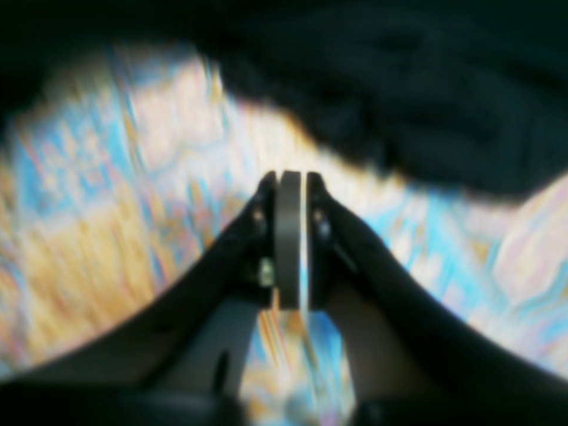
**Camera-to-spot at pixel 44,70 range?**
214mm.

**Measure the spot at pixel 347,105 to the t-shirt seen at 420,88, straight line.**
39mm.

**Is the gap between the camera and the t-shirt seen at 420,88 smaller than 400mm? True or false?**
True.

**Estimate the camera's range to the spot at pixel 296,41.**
183mm.

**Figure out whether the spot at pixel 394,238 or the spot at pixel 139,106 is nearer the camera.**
The spot at pixel 394,238.

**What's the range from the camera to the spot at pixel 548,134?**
156mm.

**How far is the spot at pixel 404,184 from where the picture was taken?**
169mm.

